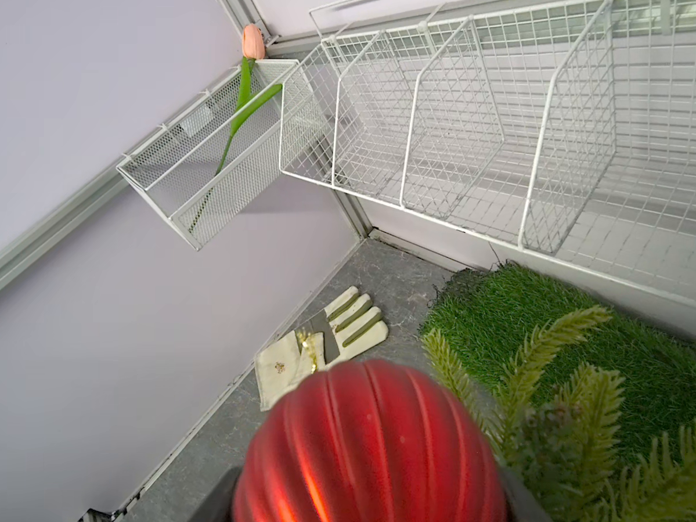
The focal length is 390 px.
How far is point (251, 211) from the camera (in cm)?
71.5
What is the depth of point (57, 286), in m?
0.561
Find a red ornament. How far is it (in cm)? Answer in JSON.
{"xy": [369, 507], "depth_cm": 6.3}
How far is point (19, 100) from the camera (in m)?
0.488
